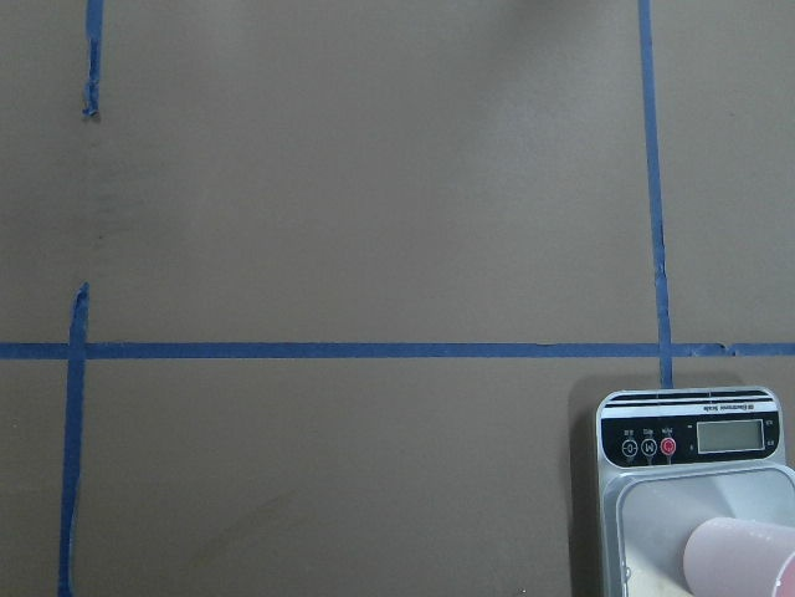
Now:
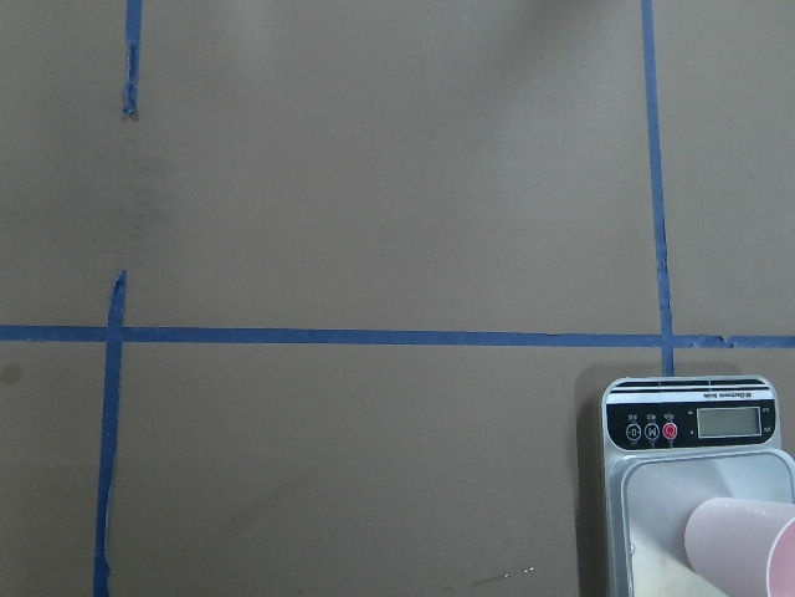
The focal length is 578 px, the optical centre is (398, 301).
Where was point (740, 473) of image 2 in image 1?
[742, 491]
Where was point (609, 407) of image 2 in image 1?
[604, 422]
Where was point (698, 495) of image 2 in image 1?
[698, 515]
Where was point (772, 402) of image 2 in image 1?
[775, 414]
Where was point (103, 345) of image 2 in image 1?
[64, 362]
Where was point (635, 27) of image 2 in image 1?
[631, 18]
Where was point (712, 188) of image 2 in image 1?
[713, 188]
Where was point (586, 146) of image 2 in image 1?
[580, 144]
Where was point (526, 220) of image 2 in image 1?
[515, 224]
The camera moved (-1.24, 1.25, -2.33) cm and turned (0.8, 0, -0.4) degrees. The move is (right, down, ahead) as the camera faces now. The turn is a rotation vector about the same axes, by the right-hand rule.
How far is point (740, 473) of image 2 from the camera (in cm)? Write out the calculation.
Match in image 1: (742, 491)
Lens distortion: small
Without the rotation = (742, 491) rotated by (-0.8, 0, 0.4) degrees = (742, 502)
Parallax in y = 502 - 473 = 29 px
Pixels from centre = 502 - 301 = 201 px
Depth = (focal length × move down - pixels from centre × move ahead) / parallax = (578 × 1.25 - 201 × (-2.33)) / 29 = (722.5 - (-468.33)) / 29 = 1190.83 / 29 = 41.1 cm
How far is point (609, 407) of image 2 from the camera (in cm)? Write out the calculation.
Match in image 1: (604, 422)
Lens distortion: small
Without the rotation = (604, 422) rotated by (-0.8, 0, 0.4) degrees = (604, 432)
Parallax in y = 432 - 407 = 25 px
Pixels from centre = 432 - 301 = 131 px
Depth = (focal length × move down - pixels from centre × move ahead) / parallax = (578 × 1.25 - 131 × (-2.33)) / 25 = (722.5 - (-305.23)) / 25 = 1027.73 / 25 = 41.1 cm
